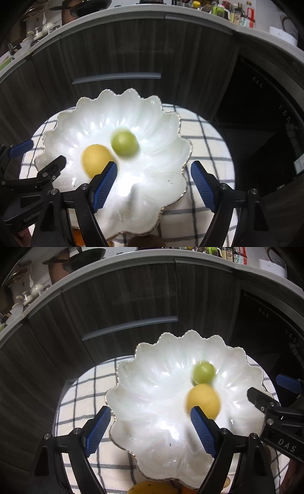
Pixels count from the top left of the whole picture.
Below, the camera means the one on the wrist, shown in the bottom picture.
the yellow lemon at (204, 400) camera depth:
15.4 cm.
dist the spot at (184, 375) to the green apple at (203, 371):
5.6 cm.
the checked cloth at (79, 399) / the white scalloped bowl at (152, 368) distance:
19.4 cm.
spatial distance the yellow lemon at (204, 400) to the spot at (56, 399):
102.6 cm.
